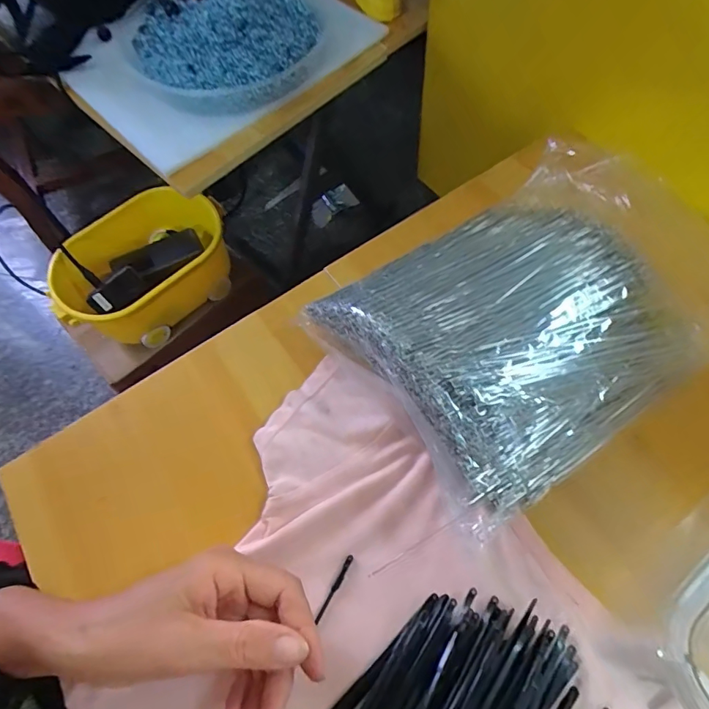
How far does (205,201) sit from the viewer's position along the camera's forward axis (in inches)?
26.66

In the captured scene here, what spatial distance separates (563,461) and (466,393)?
7.8cm

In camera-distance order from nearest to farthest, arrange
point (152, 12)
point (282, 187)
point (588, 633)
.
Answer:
point (588, 633), point (152, 12), point (282, 187)

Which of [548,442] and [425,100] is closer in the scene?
[548,442]

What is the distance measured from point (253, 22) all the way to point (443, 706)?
0.606m

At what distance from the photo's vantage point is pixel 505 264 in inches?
12.44

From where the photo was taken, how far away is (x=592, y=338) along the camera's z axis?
29.8 centimetres

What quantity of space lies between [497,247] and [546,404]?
0.113m

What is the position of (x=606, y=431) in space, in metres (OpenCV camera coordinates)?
(0.163, 0.050, 0.304)

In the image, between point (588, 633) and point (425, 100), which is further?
point (425, 100)

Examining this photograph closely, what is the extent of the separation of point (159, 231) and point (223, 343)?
418 mm

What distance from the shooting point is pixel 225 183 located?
1.218 metres

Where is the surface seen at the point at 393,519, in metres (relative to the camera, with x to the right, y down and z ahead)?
(0.026, 0.110, 0.312)

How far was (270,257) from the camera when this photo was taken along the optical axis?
3.800 ft

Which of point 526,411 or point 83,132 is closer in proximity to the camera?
point 526,411

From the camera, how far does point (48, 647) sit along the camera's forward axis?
241 mm

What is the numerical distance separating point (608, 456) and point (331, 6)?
533mm

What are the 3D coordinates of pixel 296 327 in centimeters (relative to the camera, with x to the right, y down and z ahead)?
(-4.7, -2.2, 37.8)

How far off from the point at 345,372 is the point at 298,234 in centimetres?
83.5

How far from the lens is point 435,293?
310mm

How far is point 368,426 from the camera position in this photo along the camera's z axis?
338 mm

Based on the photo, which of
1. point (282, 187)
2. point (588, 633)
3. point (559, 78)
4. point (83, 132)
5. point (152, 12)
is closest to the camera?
point (588, 633)

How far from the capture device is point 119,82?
1.663 feet
